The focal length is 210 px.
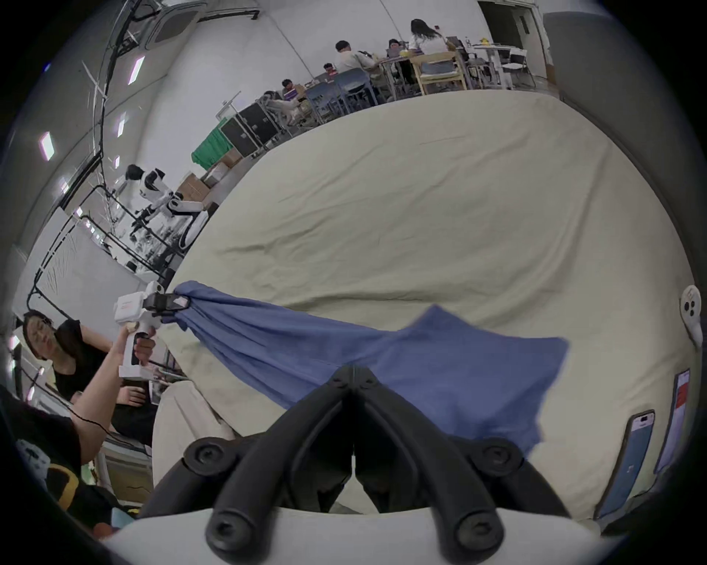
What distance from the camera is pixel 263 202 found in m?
0.709

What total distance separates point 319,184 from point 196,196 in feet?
22.955

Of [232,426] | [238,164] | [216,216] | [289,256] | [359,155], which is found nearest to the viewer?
[232,426]

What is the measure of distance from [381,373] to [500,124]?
0.727 metres

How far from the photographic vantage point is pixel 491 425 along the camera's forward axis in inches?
4.79

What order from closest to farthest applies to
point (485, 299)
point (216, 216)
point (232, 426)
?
point (485, 299) < point (232, 426) < point (216, 216)

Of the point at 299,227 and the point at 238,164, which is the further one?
the point at 238,164

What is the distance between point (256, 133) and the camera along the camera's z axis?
3.932m

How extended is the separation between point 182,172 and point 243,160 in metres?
3.499

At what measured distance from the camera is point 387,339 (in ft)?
0.679

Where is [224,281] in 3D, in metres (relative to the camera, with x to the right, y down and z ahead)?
(-0.371, -0.005, 0.534)

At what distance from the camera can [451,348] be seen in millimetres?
178

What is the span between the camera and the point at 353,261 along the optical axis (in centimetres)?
35.7

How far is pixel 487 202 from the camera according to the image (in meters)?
0.299

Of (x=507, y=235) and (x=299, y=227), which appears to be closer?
(x=507, y=235)

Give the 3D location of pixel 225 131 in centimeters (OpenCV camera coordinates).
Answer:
(-316.7, -376.7, 365.7)

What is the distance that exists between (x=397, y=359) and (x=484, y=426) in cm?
10.3

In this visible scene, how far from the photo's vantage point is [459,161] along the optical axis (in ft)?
1.245

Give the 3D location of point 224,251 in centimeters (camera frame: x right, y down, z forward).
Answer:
(-45.7, -11.3, 64.8)

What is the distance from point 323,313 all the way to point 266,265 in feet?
0.761

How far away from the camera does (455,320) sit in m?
0.234

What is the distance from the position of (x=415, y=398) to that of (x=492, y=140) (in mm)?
595
